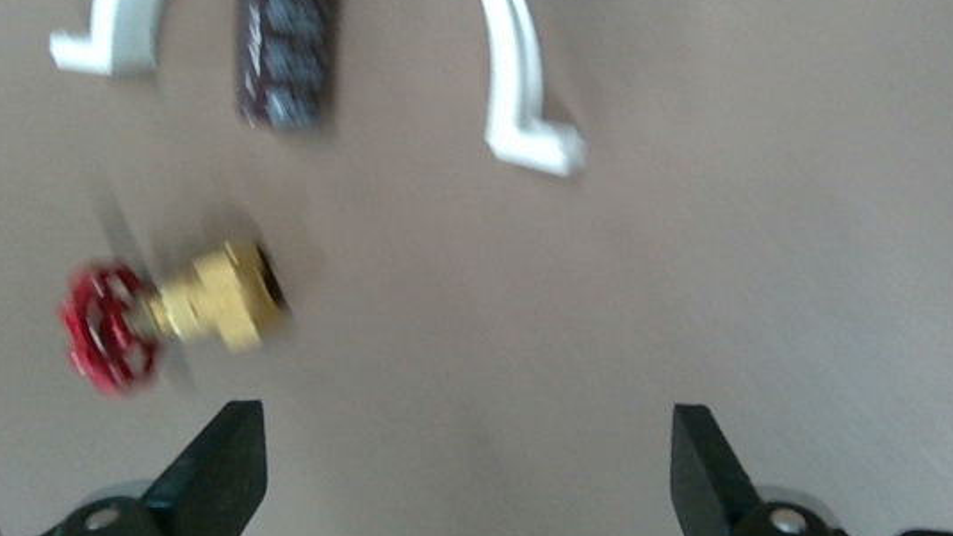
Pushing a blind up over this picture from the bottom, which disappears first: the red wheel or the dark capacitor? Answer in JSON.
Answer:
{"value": "the red wheel"}
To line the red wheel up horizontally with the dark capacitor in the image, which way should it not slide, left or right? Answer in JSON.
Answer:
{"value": "left"}
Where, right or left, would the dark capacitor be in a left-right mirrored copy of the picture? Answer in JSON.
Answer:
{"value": "right"}
